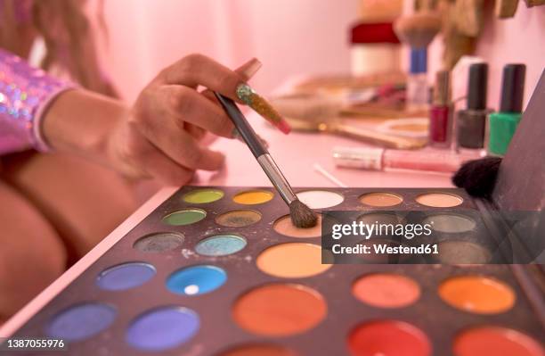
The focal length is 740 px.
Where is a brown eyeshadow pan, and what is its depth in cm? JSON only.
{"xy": [238, 218], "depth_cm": 47.8}
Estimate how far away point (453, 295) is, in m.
0.387
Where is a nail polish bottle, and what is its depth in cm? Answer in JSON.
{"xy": [507, 110], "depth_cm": 52.3}
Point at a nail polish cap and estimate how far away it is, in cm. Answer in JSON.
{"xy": [512, 88], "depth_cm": 51.4}
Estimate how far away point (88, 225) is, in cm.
71.8
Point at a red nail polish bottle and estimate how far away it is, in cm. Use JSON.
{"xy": [441, 112], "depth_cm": 60.7}
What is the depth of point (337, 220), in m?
0.462
